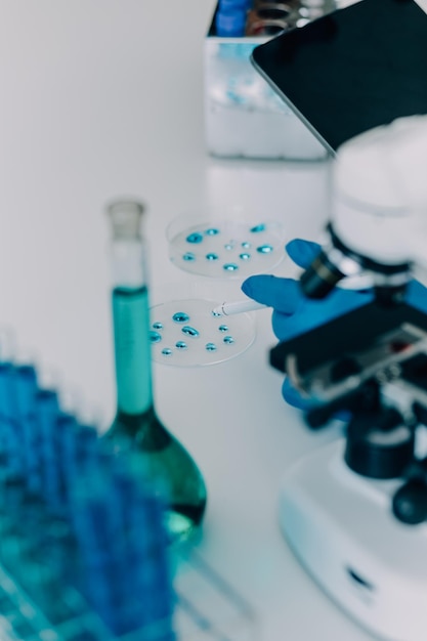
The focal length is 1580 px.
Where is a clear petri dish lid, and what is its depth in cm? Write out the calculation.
Pixel: (224, 246)
Edges: (168, 243), (283, 248)
Size in the image = √((283 − 168)² + (248 − 243)²) = 115 px
Actual size ≈ 9.2 cm
Depth = focal length × actual size / size in the image = 1580 × 9.2 / 115 = 126.4 cm
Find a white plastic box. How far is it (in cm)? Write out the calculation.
Pixel: (249, 108)
Edges: (205, 40), (289, 159)
Size in the image = √((289 − 205)² + (159 − 40)²) = 146 px
Actual size ≈ 12.4 cm
Depth = focal length × actual size / size in the image = 1580 × 12.4 / 146 = 134.2 cm
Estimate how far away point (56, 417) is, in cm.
85.5
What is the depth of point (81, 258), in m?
1.259
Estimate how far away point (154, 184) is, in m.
1.359
